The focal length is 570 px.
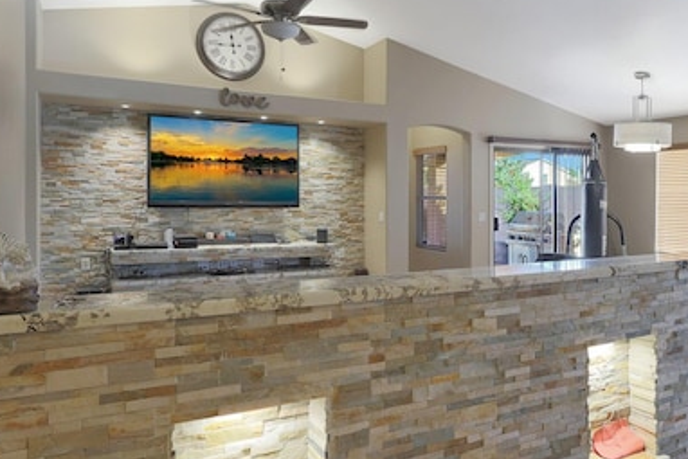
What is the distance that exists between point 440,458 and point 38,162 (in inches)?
205

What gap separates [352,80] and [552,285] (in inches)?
221

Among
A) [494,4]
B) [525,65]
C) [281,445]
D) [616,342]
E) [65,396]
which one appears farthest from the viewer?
[525,65]

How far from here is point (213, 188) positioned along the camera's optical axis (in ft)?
22.4

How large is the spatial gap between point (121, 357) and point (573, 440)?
1754mm

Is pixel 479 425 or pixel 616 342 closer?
pixel 479 425

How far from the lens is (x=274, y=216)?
7.13 metres

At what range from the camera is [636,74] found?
6.05 metres

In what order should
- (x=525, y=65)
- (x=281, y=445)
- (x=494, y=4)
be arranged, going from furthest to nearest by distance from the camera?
(x=525, y=65)
(x=494, y=4)
(x=281, y=445)

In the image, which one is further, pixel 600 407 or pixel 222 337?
pixel 600 407

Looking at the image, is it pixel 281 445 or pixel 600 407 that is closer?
pixel 281 445

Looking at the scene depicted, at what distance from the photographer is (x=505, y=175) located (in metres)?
8.39

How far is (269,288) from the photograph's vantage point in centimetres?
188

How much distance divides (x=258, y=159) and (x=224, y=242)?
104 cm

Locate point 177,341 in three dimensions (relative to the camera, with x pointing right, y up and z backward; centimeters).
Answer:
(-45, -31, -169)

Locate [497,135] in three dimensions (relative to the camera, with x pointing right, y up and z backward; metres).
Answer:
(2.09, 1.27, -7.43)

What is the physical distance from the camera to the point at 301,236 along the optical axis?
7.26 metres

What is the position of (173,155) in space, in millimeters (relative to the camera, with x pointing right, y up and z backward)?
(-1831, 825, -6646)

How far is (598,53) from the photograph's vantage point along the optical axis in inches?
227

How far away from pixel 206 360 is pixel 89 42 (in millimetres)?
5510

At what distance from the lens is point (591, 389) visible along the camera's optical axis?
2639 mm

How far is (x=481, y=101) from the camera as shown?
24.1 ft

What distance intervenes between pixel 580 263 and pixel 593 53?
425cm
